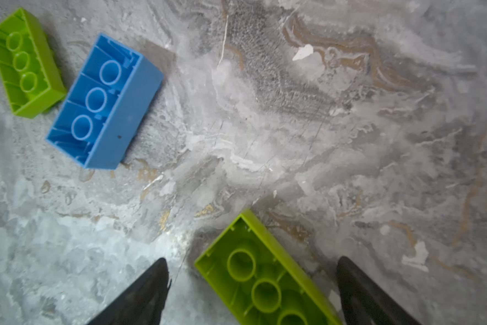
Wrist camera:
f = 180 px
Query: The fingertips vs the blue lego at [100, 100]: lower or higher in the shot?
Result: The fingertips are lower in the shot.
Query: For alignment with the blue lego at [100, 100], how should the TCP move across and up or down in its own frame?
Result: Move 90 mm left and 70 mm up.
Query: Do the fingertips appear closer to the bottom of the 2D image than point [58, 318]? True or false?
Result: False.
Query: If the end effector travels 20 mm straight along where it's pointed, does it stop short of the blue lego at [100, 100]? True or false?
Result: True.
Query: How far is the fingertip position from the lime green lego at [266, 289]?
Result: 10 mm away.
